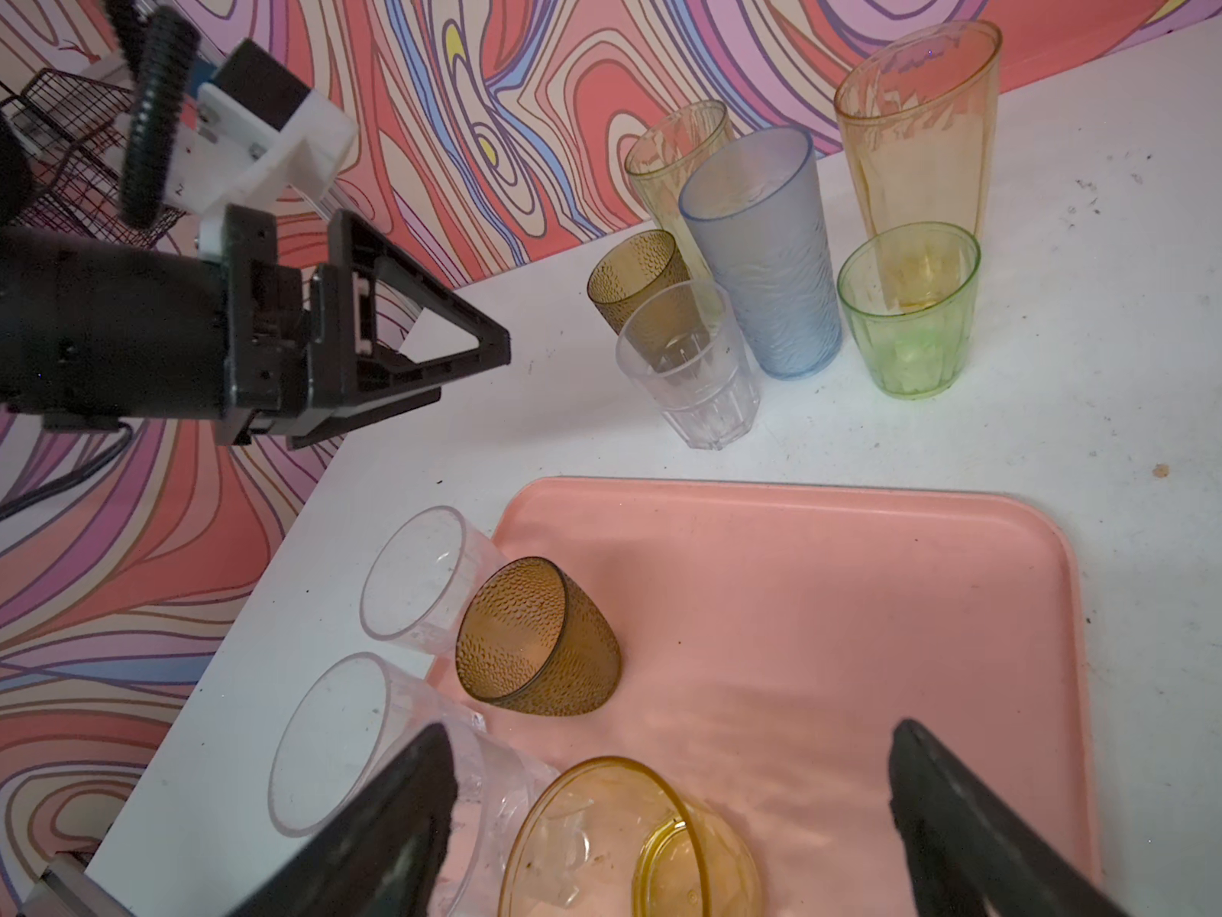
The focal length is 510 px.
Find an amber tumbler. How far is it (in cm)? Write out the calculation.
Pixel: (516, 622)
Edges: (463, 616), (620, 660)
Size in pixels = sqrt((620 - 463)^2 + (660 - 616)^2) = 163 px
True size: about 9.3 cm
Distance from the camera = focal length * true size / size in pixels = 510 * 9.3 / 163 = 29.1 cm
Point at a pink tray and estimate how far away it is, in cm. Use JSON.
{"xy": [811, 613], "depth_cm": 28.5}
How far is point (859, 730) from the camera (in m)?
0.24
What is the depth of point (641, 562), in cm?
35.6
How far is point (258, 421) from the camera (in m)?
0.19
